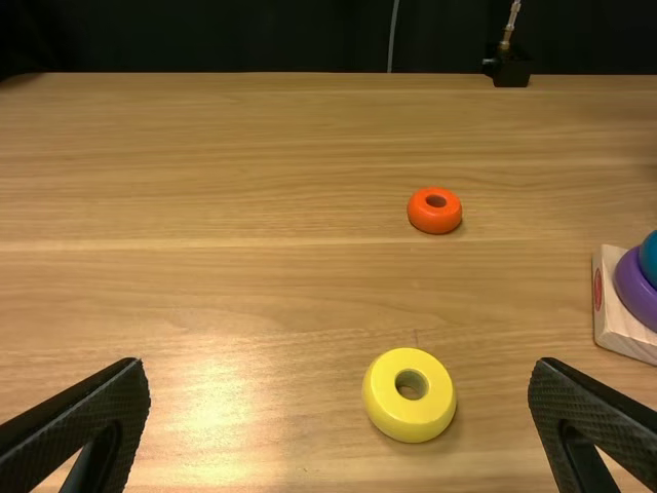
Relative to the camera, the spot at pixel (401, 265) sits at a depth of 0.29 m.
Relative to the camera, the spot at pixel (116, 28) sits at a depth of 0.55 m.
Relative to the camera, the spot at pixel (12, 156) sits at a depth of 0.40 m.
